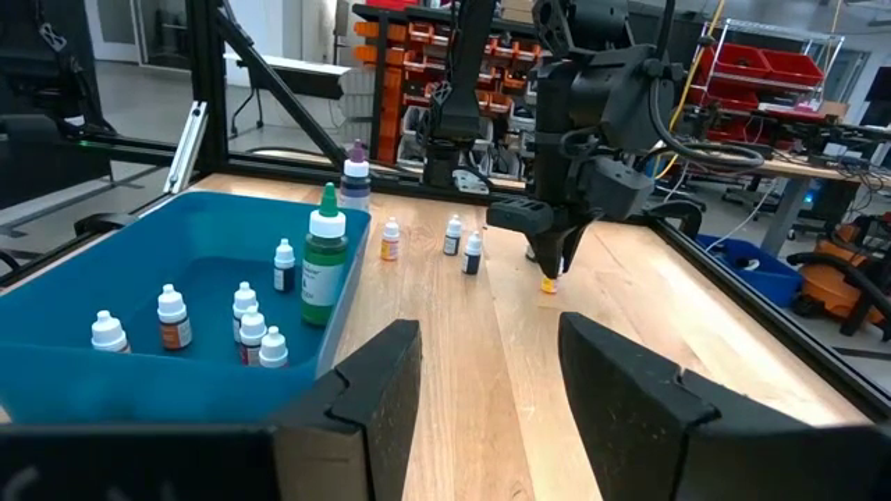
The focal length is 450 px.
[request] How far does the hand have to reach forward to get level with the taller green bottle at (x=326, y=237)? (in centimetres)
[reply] 22.9
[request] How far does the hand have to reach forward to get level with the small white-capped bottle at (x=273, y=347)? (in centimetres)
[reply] 14.3
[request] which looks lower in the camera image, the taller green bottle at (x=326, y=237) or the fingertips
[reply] the fingertips
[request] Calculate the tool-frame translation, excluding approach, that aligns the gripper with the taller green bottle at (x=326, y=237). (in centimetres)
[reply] 10.4 left; 5.4 down
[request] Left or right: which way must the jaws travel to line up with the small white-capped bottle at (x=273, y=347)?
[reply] left
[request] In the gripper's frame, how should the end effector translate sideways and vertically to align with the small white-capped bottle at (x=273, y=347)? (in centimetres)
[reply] 11.9 left; 9.6 down
